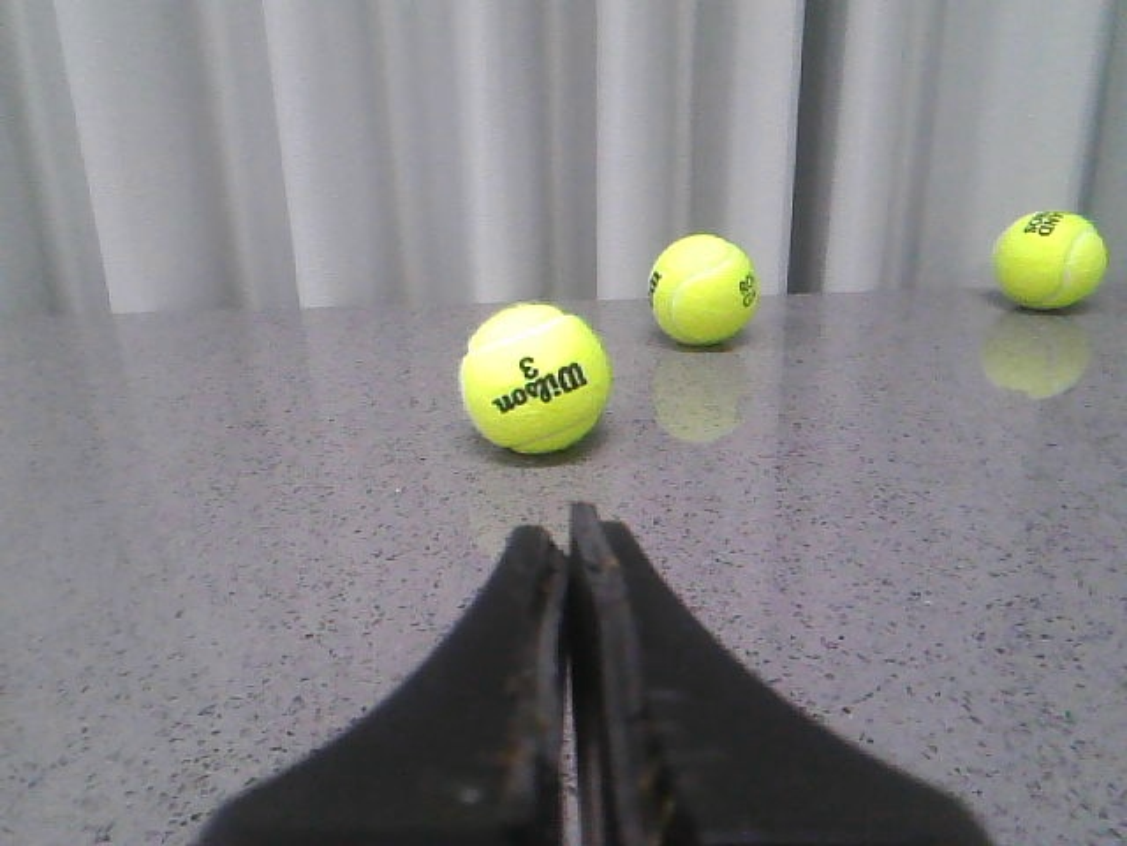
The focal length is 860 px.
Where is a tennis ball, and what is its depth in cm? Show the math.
Position in the image: (534, 378)
Endpoints: (465, 355), (604, 401)
Apparent span = √((604 - 465)² + (401 - 355)²) = 146 px
True span ≈ 6.5 cm
Depth = focal length × true span / apparent span = 860 × 6.5 / 146 = 38.3 cm
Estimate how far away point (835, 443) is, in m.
0.400
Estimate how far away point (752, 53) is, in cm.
61.7
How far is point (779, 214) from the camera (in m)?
0.646
